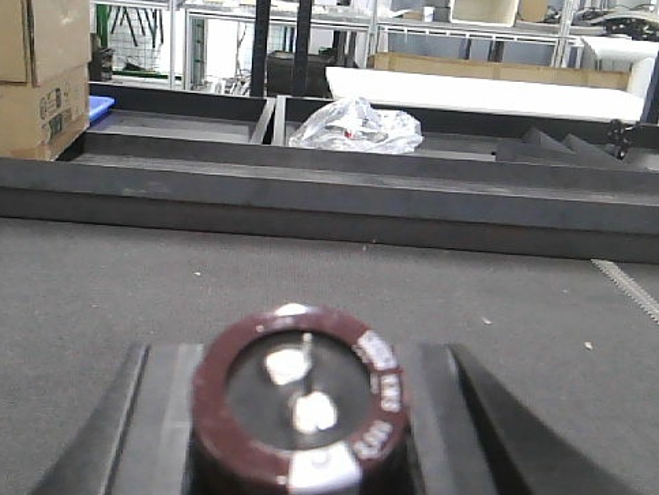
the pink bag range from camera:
Pink bag not found.
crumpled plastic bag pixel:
(x=354, y=127)
